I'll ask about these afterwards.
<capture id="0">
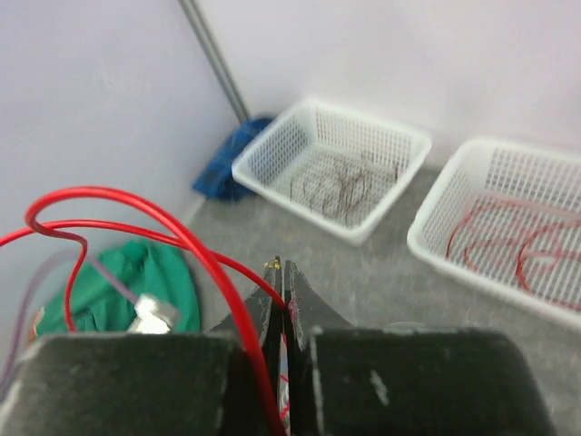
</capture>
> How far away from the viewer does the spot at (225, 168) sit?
821 millimetres
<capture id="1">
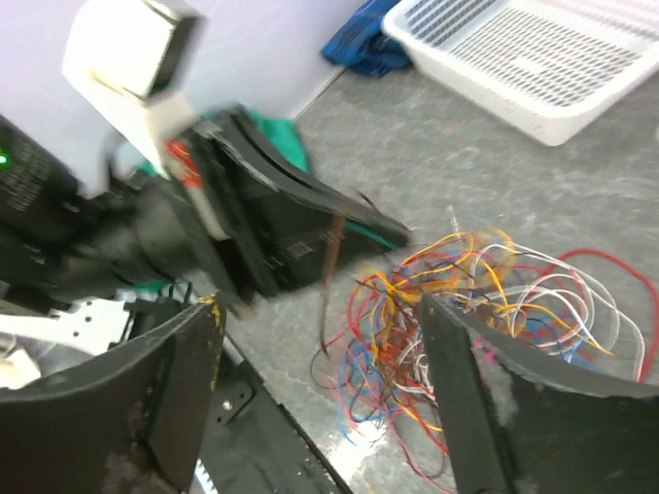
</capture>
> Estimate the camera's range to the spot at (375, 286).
520 millimetres
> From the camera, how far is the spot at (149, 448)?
85 millimetres
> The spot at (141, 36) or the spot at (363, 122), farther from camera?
the spot at (363, 122)
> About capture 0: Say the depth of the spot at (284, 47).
744 millimetres
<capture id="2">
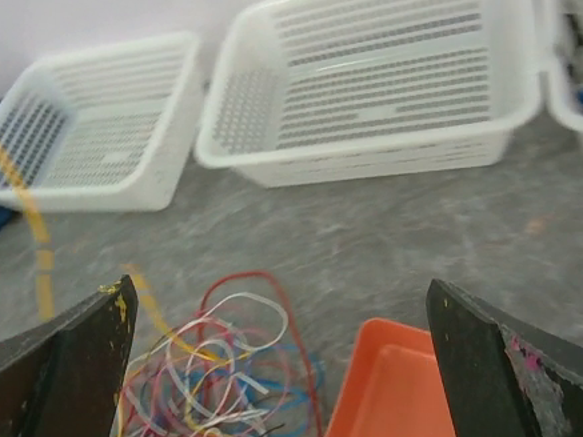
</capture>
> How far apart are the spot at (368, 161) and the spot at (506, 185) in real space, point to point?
140 millimetres
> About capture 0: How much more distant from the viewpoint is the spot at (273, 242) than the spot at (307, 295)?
650 millimetres
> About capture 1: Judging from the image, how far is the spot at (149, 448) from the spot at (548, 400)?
78 millimetres
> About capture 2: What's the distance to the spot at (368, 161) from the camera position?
538 millimetres
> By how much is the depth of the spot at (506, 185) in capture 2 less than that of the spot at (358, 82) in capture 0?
188 millimetres
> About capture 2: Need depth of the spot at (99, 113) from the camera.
857 millimetres
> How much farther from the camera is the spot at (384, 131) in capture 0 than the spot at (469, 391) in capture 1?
621 millimetres
